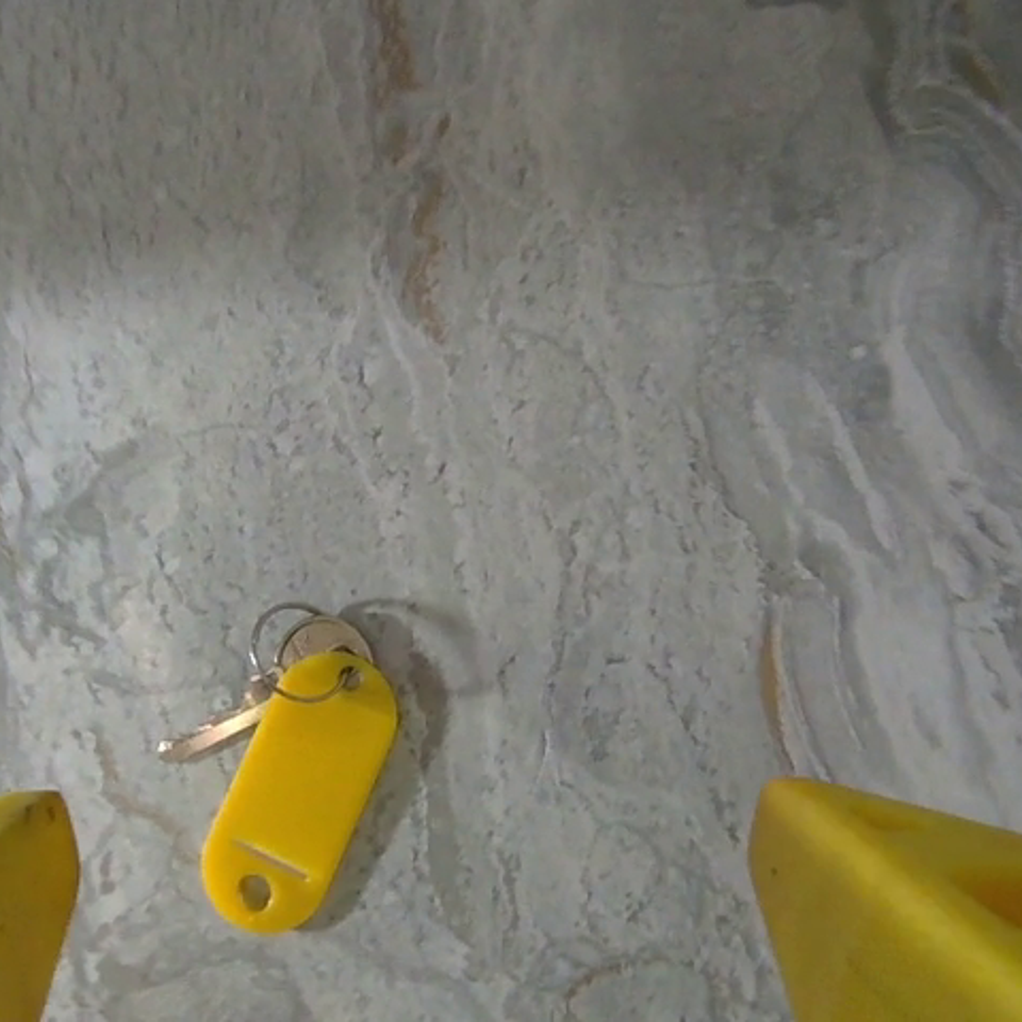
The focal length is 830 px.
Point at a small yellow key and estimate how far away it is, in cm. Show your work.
Position in the image: (305, 778)
Endpoints: (239, 926), (359, 657)
Apparent span = sqrt((359 - 239)**2 + (926 - 657)**2) = 295 px
Actual span ~ 4.9 cm
Distance from the camera = focal length * actual span / apparent span = 830 * 4.9 / 295 = 13.8 cm
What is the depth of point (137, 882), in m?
0.145
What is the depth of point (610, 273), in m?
0.152
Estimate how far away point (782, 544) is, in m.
0.138
